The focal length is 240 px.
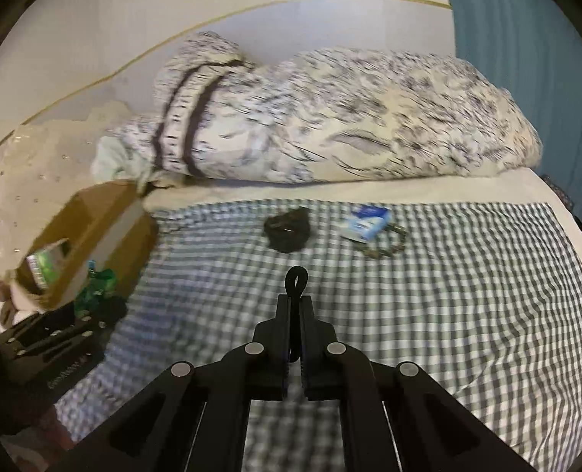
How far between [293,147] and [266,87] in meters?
0.170

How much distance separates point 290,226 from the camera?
0.342m

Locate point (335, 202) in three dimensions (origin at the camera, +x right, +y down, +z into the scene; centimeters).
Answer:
(7.8, -5.9, 41.2)

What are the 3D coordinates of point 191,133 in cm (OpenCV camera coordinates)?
(-21.2, -21.9, 43.6)

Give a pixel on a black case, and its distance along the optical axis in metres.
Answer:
(288,229), 0.343 metres

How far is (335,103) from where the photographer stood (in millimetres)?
411

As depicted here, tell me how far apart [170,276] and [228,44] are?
85.9cm

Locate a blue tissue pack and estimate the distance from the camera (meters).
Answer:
(368,223), 0.328 meters

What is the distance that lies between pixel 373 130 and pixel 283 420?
47.2cm

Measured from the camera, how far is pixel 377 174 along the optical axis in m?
0.430

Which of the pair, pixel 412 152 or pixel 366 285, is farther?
pixel 412 152

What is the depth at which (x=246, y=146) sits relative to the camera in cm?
42.6

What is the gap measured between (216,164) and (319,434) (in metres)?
0.479

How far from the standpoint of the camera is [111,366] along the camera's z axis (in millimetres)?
236

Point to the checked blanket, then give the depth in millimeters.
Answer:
(465, 309), 221 millimeters

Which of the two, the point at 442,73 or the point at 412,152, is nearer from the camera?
the point at 412,152

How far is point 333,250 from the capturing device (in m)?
0.339

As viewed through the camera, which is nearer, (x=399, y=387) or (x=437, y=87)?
(x=399, y=387)

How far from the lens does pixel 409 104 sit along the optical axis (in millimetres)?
408

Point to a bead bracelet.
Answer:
(389, 244)

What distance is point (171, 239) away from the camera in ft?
1.403
